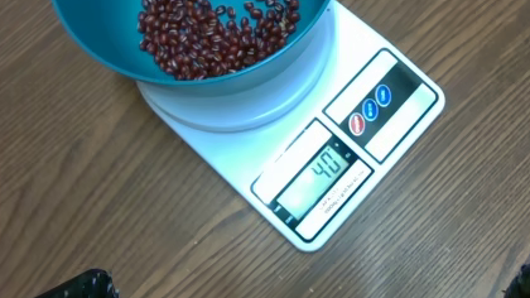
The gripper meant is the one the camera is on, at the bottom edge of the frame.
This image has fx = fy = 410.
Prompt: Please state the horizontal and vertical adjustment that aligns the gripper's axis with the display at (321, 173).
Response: The gripper should go 0.003 m right and 0.066 m down.

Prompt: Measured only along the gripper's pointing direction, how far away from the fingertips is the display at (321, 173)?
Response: Something like 0.173 m.

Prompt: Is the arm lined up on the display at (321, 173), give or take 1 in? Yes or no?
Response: no

